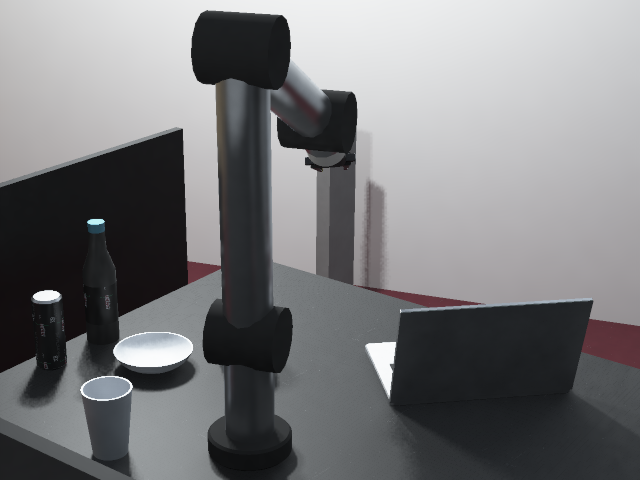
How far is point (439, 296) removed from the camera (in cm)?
439.6

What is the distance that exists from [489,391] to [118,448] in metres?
0.623

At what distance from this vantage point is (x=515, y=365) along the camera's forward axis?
6.375 feet

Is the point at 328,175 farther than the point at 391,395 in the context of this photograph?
Yes

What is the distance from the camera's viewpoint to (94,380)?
1.802m

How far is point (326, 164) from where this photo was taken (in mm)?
2001

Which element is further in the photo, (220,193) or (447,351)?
(447,351)

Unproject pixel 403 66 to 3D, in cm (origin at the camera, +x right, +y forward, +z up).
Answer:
(29.5, 413.4, 61.2)

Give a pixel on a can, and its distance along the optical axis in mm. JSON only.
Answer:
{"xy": [49, 330], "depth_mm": 2032}

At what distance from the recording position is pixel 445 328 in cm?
186.9

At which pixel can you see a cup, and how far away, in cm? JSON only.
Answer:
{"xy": [108, 415], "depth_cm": 175.4}

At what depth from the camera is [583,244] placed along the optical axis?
414.2 centimetres

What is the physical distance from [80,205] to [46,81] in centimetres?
238.1

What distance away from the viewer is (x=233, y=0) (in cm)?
425.9

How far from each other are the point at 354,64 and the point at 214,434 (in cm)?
258.1

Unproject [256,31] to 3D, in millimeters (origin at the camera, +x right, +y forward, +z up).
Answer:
(-83, 1535, 273)

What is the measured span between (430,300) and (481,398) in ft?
7.862

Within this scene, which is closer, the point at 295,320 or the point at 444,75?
the point at 295,320

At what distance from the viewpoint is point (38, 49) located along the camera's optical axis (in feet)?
15.081
